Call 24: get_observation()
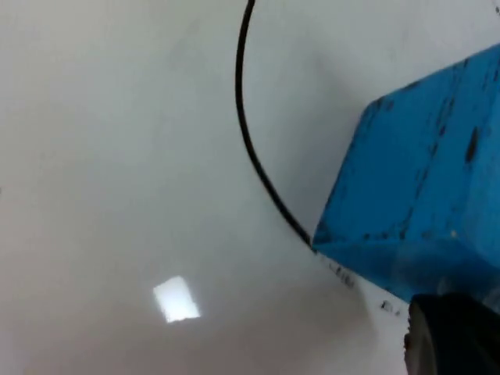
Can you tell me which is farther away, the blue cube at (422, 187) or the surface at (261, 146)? the surface at (261, 146)
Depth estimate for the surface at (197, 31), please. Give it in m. 0.137 m
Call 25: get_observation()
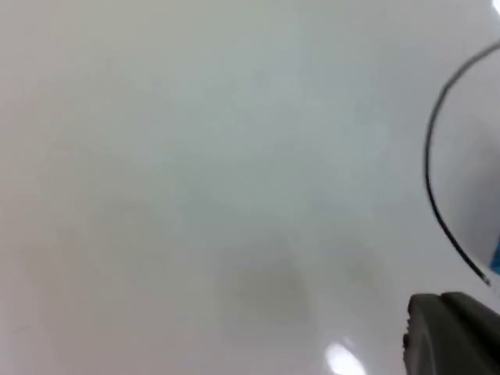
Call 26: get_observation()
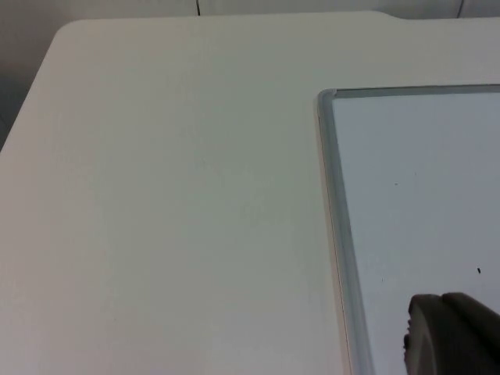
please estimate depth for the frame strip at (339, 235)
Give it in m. 0.453 m
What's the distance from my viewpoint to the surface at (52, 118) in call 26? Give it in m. 0.579 m
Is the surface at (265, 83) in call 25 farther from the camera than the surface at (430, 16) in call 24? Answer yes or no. yes
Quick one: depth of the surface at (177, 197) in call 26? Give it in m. 0.492 m
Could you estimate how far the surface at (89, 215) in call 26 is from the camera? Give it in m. 0.477 m
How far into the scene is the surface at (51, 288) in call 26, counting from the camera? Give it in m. 0.424 m
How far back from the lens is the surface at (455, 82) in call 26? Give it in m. 0.608 m
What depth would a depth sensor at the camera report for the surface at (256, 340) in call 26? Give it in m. 0.388 m
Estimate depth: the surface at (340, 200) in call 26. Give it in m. 0.483 m
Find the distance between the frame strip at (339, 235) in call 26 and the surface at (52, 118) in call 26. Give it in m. 0.370 m
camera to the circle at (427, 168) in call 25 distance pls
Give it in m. 0.212 m
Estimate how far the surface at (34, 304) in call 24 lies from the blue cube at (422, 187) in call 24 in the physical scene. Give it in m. 0.091 m
